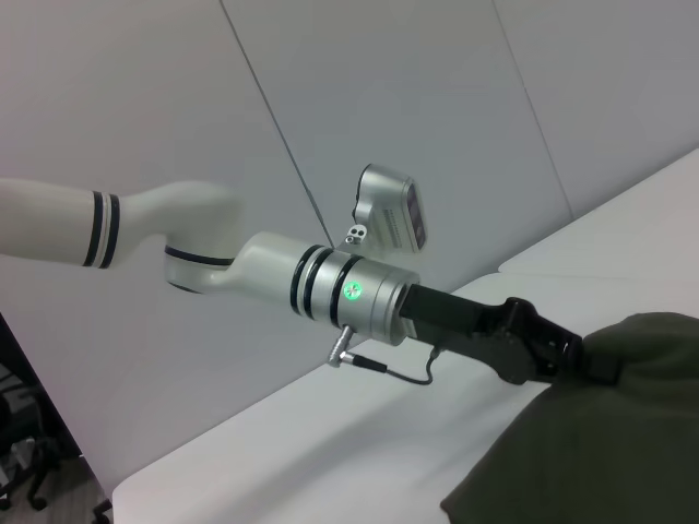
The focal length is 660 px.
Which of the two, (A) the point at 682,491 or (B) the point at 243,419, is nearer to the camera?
(A) the point at 682,491

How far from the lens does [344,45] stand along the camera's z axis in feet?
2.95

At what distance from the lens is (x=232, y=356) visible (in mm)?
867

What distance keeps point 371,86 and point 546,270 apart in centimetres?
34.4

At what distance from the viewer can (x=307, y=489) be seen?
1.949 feet

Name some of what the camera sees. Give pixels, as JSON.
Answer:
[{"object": "shirt", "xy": [612, 437]}]

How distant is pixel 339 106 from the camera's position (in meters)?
0.90

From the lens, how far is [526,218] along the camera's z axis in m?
1.02

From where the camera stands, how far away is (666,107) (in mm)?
1108

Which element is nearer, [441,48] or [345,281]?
[345,281]

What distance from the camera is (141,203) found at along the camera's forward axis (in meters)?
0.53

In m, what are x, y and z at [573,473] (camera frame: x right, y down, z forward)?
(0.138, 0.132, 0.423)

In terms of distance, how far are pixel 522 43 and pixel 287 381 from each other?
60.9 centimetres

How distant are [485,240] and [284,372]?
359 millimetres

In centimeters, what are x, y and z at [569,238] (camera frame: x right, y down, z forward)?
(31.0, -3.7, 96.4)

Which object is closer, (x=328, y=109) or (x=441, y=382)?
(x=441, y=382)

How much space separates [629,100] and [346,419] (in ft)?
2.40

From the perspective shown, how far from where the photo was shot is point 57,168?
0.78 meters
